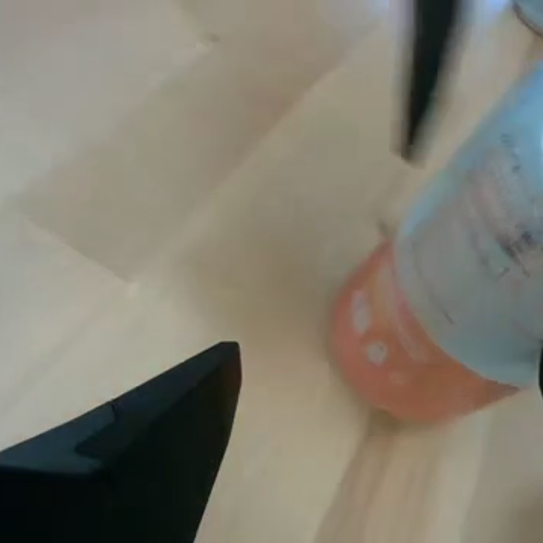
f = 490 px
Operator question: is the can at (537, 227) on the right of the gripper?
yep
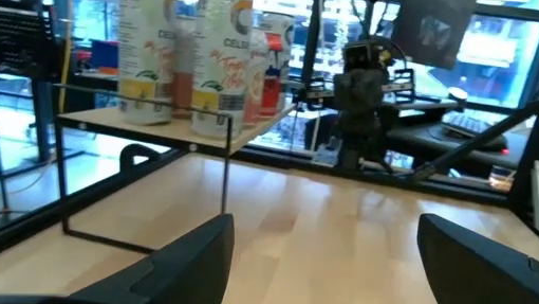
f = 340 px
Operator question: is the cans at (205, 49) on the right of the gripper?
nope
